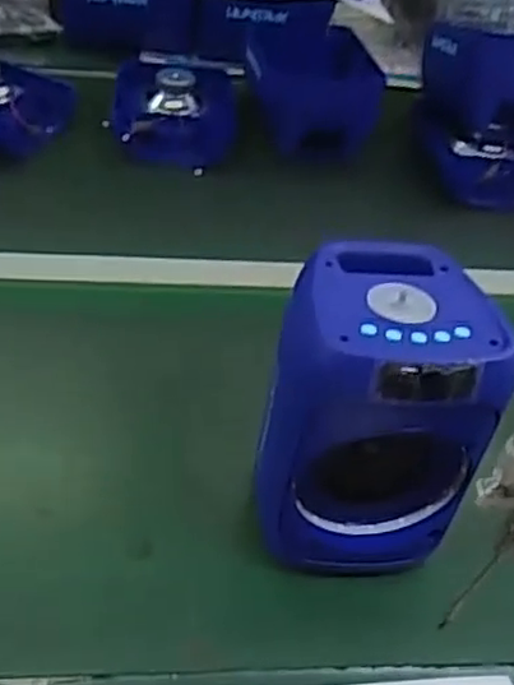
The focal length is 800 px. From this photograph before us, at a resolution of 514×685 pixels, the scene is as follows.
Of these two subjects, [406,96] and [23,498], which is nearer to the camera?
[23,498]

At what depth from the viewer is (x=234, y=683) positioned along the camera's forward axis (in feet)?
2.038

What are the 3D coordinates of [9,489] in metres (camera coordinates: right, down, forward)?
(-0.289, 0.171, 0.912)

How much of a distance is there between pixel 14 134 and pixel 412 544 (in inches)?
32.95

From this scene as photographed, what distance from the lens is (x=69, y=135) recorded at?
1.203 metres

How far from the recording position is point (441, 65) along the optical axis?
1312mm

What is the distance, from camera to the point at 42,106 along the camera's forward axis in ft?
3.975

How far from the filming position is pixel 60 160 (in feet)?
3.955

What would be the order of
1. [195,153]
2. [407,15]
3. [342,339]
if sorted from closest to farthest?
[342,339], [195,153], [407,15]

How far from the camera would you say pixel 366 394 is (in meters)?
0.574

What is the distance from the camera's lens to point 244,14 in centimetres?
138.1

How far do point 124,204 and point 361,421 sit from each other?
29.90 inches

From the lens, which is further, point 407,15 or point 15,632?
point 407,15

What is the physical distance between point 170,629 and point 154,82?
2.606ft

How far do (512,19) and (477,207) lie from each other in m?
0.398

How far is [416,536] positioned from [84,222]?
30.38 inches

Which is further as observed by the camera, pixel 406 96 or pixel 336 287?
pixel 406 96

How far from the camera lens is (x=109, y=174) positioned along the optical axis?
1231 millimetres

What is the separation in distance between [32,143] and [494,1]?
814 millimetres

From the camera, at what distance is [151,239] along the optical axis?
4.183 ft

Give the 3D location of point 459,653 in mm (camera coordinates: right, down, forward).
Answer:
(204, 313, 793)

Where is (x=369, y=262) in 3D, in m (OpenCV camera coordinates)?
(0.092, -0.065, 0.684)

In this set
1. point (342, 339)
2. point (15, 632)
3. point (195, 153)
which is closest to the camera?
point (342, 339)
